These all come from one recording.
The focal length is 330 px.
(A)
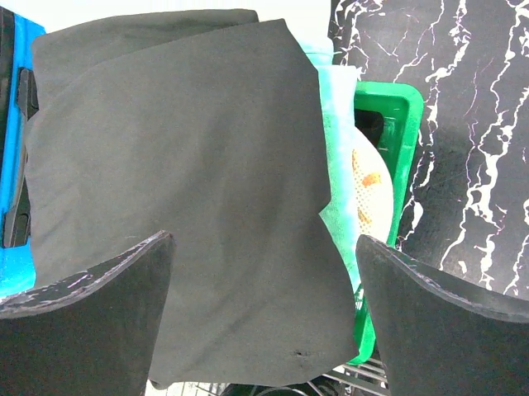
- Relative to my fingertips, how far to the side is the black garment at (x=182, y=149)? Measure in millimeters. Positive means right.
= -49
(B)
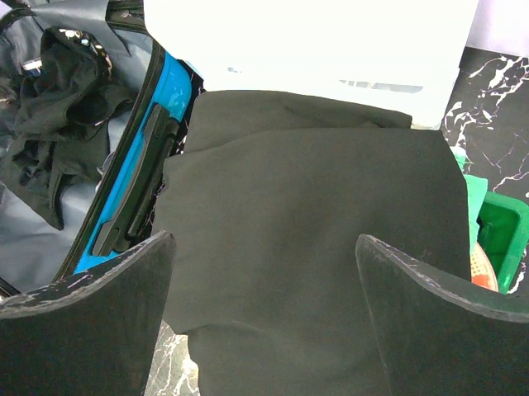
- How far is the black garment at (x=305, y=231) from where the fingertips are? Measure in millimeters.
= 81
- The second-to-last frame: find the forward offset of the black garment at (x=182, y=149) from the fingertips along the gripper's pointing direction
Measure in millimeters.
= 69
